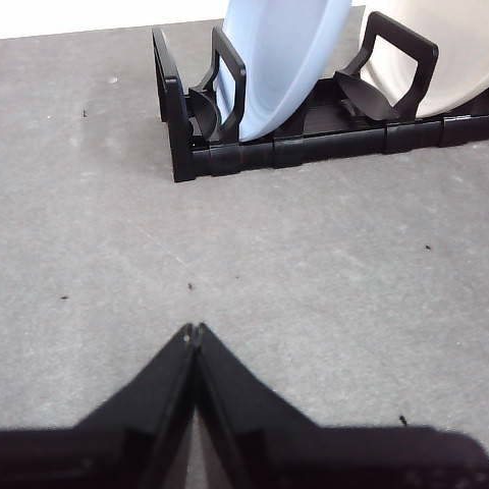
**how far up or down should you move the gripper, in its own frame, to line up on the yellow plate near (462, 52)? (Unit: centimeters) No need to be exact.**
Up 9 centimeters

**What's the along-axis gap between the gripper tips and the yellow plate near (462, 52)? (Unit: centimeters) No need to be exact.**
27 centimeters

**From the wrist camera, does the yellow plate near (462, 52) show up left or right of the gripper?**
Right

